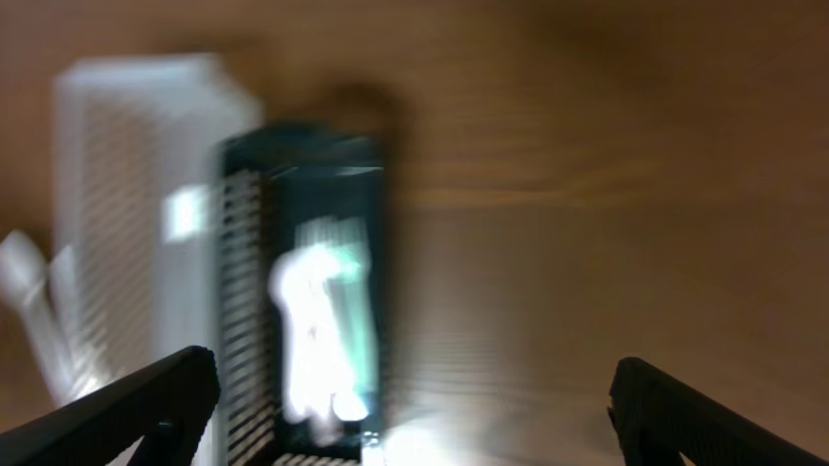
Q: How far the fingers are from the black basket at x=301, y=170? Use mm. A rough figure will do.
A: 325
